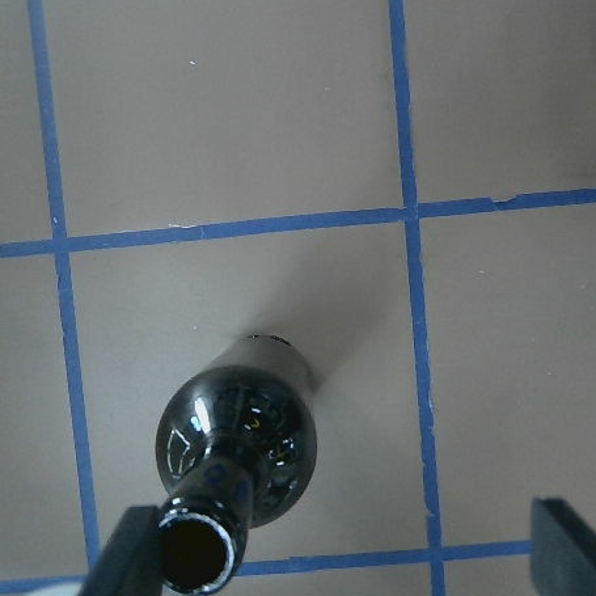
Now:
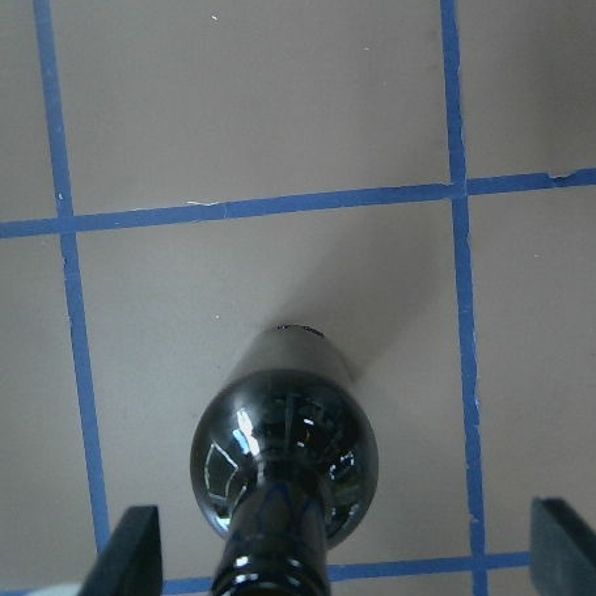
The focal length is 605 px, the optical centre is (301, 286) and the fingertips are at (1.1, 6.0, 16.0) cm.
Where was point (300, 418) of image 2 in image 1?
[249, 407]
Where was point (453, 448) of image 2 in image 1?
[410, 448]
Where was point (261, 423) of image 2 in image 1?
[213, 407]
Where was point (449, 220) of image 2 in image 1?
[403, 240]
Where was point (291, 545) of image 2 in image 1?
[220, 494]
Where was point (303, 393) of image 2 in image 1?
[253, 386]
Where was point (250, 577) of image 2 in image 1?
[182, 510]
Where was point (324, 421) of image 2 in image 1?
[270, 410]
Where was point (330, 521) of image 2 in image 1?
[267, 493]
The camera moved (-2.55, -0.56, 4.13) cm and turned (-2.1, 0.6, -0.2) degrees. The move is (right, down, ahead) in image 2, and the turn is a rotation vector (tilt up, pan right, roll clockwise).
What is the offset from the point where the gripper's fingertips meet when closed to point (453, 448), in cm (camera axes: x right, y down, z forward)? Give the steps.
Same point in image 1: (410, 448)
Lens distortion: small
With the camera's turn undone = (410, 448) rotated by (2.1, -0.6, 0.2) degrees = (402, 425)
Shift in x = 402 - 453 = -51 px
Pixels from centre = 402 - 301 = 101 px
Depth = (focal length * move right - pixels from centre * move ahead) / shift = (605 * (-2.55) - 101 * 4.13) / (-51) = (-1542.75 - 417.13) / (-51) = -1959.88 / (-51) = 38.4 cm
Right of the camera = (x - centre x) * depth / focal length = (453 - 301) * 38.4 / 605 = 9.6 cm
Down from the camera = (y - centre y) * depth / focal length = (448 - 286) * 38.4 / 605 = 10.3 cm
Offset = (right, down, depth) - fingertips = (9.6, 10.3, 38.4) - (1.1, 6.0, 16.0) = (8.5, 4.3, 22.4) cm
Between the fingers? no
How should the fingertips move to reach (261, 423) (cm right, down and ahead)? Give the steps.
Same point in image 1: (213, 407)
Lens distortion: small
With the camera's turn undone = (213, 407) rotated by (2.1, -0.6, 0.2) degrees = (207, 384)
Shift in x = 207 - 261 = -54 px
Pixels from centre = 207 - 301 = -94 px
Depth = (focal length * move right - pixels from centre * move ahead) / shift = (605 * (-2.55) - (-94) * 4.13) / (-54) = (-1542.75 - (-388.22)) / (-54) = -1154.53 / (-54) = 21.4 cm
Right of the camera = (x - centre x) * depth / focal length = (261 - 301) * 21.4 / 605 = -1.4 cm
Down from the camera = (y - centre y) * depth / focal length = (423 - 286) * 21.4 / 605 = 4.8 cm
Offset = (right, down, depth) - fingertips = (-1.4, 4.8, 21.4) - (1.1, 6.0, 16.0) = (-2.5, -1.2, 5.4) cm
Between the fingers? no
